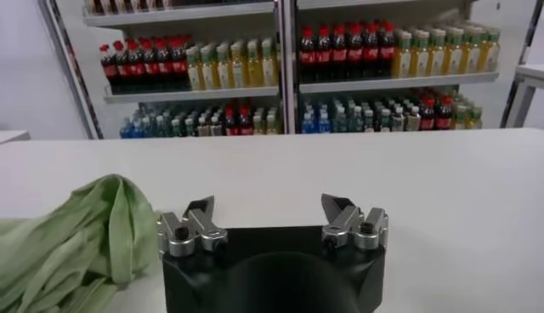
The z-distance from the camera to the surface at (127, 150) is 563 mm.
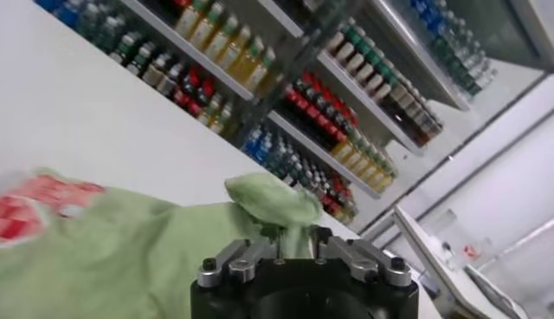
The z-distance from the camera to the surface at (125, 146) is 347 mm.
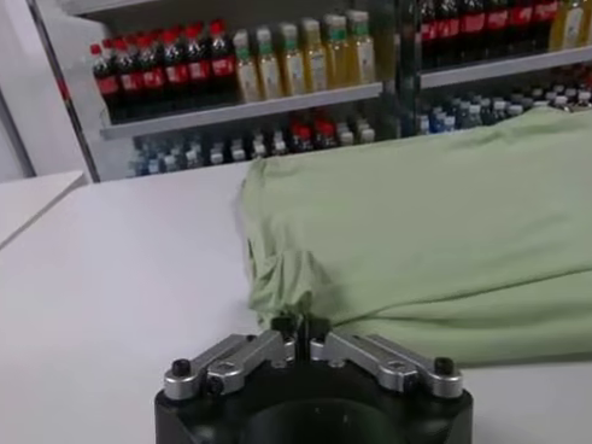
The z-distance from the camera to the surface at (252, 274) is 275 mm.
